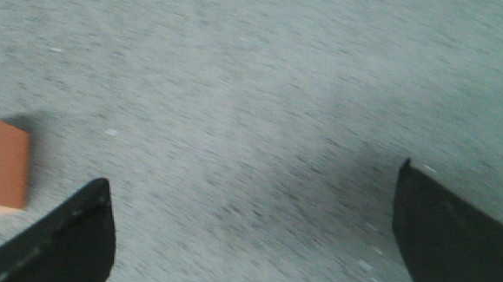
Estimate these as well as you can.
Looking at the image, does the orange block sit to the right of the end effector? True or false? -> False.
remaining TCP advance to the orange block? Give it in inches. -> 6.6
